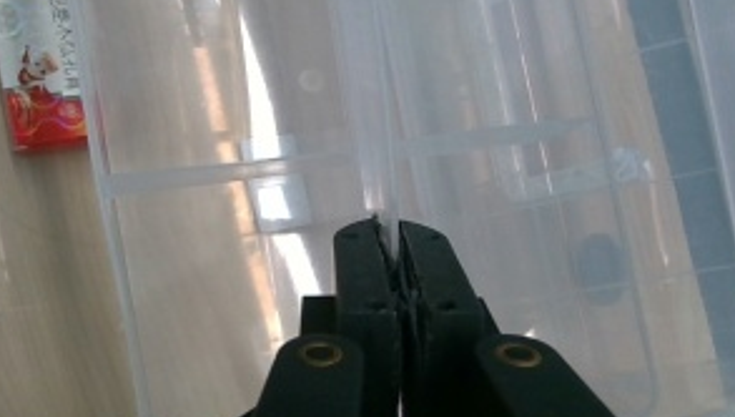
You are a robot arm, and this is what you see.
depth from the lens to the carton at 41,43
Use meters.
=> Its depth is about 0.241 m.
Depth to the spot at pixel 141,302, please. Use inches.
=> Somewhere near 10.8 in.
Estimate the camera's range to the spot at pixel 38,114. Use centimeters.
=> It's 23.7 cm away.
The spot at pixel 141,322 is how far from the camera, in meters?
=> About 0.272 m.
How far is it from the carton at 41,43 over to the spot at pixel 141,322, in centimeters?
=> It's about 14.0 cm.
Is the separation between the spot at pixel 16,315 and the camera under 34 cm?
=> yes
